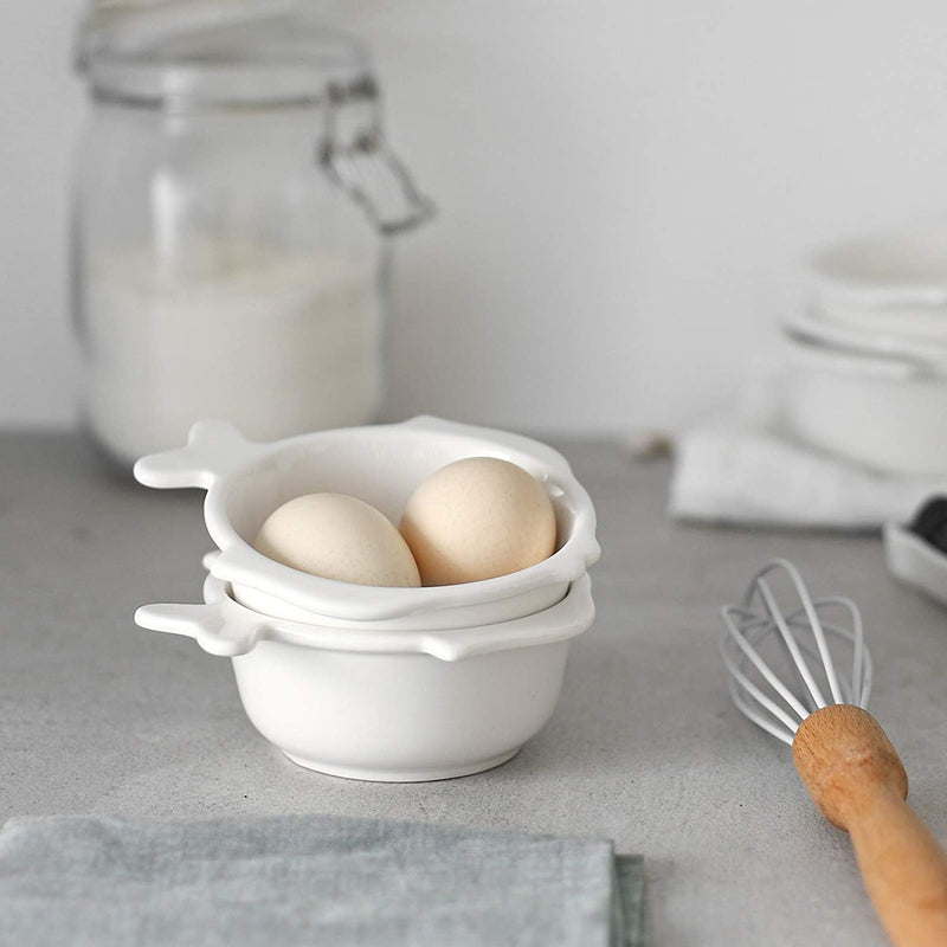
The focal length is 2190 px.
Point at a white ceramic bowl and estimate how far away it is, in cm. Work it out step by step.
Position in the image: (380, 485)
Edges: (135, 475), (597, 546)
Size in the image = sqrt((597 - 135)^2 + (546 - 475)^2) = 467 px
Real size: about 15.9 cm
Distance = focal length * real size / size in the image = 2190 * 15.9 / 467 = 74.6 cm
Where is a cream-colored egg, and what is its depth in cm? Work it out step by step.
Position in the image: (337, 541)
Edges: (265, 522), (416, 565)
Size in the image = sqrt((416 - 265)^2 + (565 - 522)^2) = 157 px
Real size: about 5.0 cm
Distance = focal length * real size / size in the image = 2190 * 5.0 / 157 = 69.7 cm
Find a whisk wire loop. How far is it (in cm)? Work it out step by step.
Position in the image: (796, 649)
Edges: (762, 568), (810, 713)
Size in the image = sqrt((810 - 762)^2 + (713 - 568)^2) = 153 px
Real size: about 5.6 cm
Distance = focal length * real size / size in the image = 2190 * 5.6 / 153 = 80.2 cm
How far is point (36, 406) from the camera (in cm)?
114.7
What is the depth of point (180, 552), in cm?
96.6
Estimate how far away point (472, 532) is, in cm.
71.9
